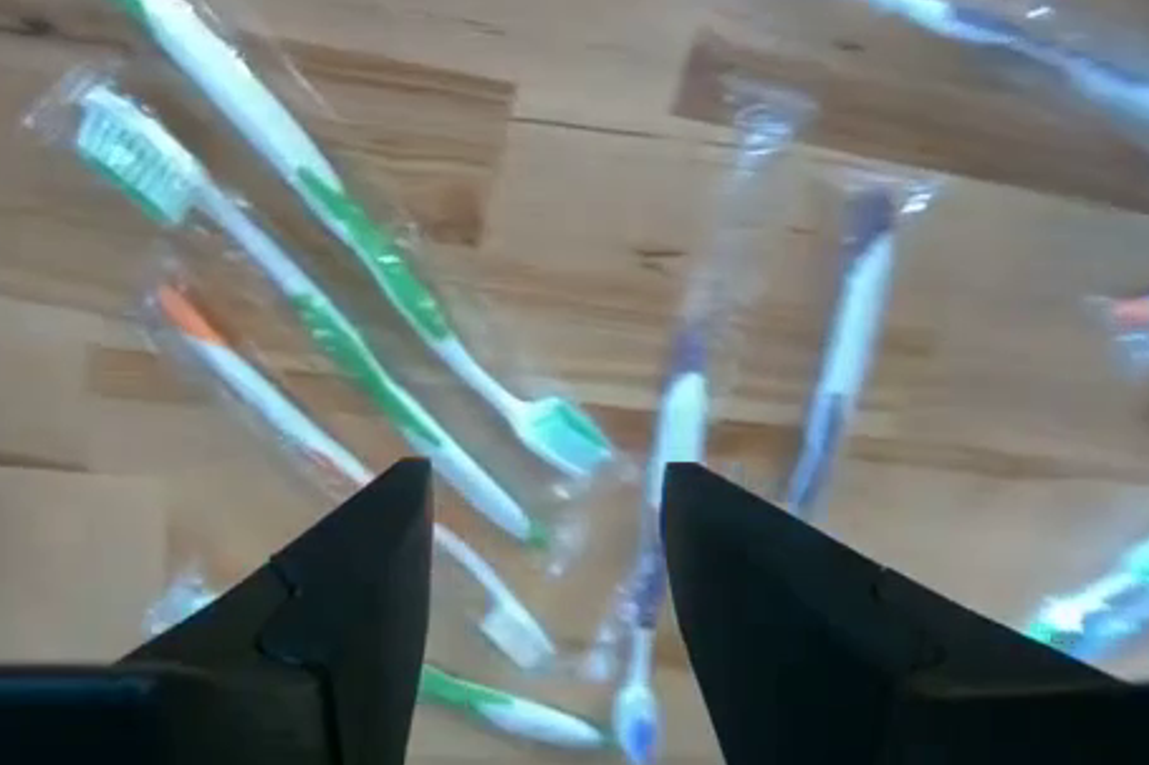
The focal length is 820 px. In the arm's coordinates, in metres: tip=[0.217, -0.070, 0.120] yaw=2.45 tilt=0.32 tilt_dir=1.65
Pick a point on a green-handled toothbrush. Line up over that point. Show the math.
Green-handled toothbrush: pixel (377, 258)
Going straight down, the gripper lands at: (411, 198)
Gap right in the image ≈ -0.009 m
Gap up in the image ≈ -0.015 m
Image right, in the arm's axes = (cos(yaw), sin(yaw)) = (cos(2.45), sin(2.45)) = (-0.770, 0.638)
Image up, in the arm's axes = (-sin(yaw), cos(yaw)) = (-0.638, -0.770)
Move = gap right · image right + gap up · image up = -0.009 · (-0.770, 0.638) + (-0.015) · (-0.638, -0.770) = (0.017, 0.006) m
New position = tip + move = (0.217, -0.070) + (0.017, 0.006) = (0.234, -0.064) m
Length of the move = √(0.017² + 0.006²) = 0.018 m
Lined up before moving (within 0.02 m)? 0.018 < 0.02, so yes
